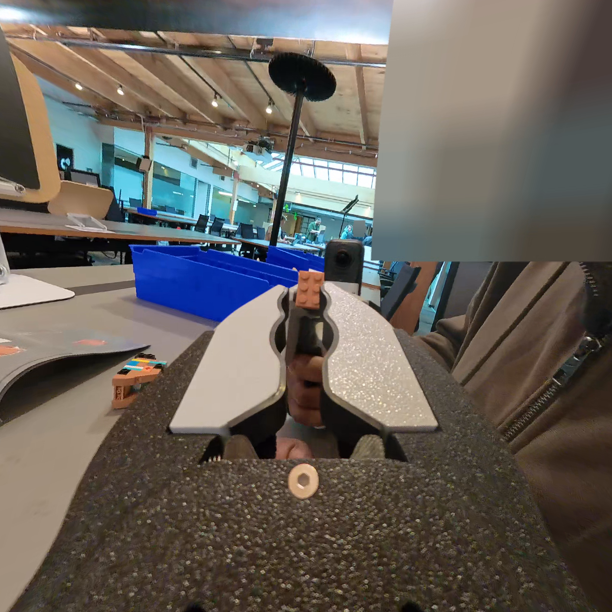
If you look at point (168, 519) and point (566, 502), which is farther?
point (566, 502)

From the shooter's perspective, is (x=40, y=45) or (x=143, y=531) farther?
(x=40, y=45)

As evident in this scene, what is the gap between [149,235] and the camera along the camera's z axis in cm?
204.9

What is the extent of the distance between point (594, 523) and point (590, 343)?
92mm

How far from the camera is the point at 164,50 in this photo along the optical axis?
3.445 meters

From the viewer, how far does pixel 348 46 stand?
300.9 centimetres

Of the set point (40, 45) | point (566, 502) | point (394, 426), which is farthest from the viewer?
point (40, 45)

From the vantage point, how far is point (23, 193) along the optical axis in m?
0.433

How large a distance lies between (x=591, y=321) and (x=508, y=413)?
3.30 inches

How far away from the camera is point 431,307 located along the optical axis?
445.0cm

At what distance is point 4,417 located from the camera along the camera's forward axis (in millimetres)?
207

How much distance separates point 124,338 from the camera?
0.356m

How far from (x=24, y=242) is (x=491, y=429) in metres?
2.228

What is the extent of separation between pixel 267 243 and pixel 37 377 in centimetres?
458.8

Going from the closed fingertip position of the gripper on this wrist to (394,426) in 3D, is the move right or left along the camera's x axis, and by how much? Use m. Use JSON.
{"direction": "right", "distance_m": 0.022}

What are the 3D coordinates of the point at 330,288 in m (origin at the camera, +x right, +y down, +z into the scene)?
(0.011, -0.008, 0.120)

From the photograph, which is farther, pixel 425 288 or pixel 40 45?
pixel 40 45

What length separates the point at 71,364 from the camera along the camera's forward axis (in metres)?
0.283

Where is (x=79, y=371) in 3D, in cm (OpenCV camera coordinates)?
(-24.4, 7.0, 27.6)

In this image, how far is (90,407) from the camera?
0.765ft

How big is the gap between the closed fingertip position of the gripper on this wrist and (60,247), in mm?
2284

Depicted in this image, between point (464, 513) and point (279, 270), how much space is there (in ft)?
2.014

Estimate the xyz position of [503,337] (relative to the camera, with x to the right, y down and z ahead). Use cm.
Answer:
(17.6, 2.8, 22.8)

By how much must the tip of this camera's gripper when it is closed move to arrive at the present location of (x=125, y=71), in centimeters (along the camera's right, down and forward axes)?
(-344.6, -447.1, 475.6)

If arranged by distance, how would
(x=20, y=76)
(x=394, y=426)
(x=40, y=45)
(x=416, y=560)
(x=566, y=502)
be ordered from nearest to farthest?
(x=416, y=560)
(x=394, y=426)
(x=566, y=502)
(x=20, y=76)
(x=40, y=45)

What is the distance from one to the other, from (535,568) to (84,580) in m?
0.071

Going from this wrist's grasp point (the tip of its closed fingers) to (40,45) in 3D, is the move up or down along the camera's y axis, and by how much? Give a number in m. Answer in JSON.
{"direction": "up", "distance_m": 4.320}
